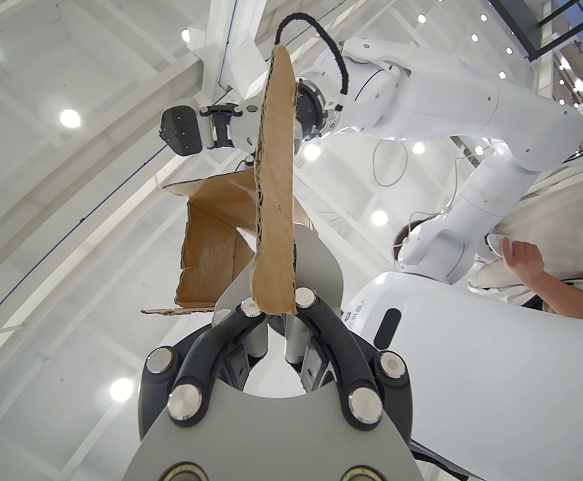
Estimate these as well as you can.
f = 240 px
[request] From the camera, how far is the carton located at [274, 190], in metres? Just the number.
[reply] 0.09
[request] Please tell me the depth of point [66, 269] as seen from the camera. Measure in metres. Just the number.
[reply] 2.84
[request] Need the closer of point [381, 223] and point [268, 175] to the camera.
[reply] point [268, 175]
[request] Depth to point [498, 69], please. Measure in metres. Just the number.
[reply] 4.49
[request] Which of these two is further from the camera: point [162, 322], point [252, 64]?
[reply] point [162, 322]
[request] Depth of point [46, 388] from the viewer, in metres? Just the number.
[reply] 2.94
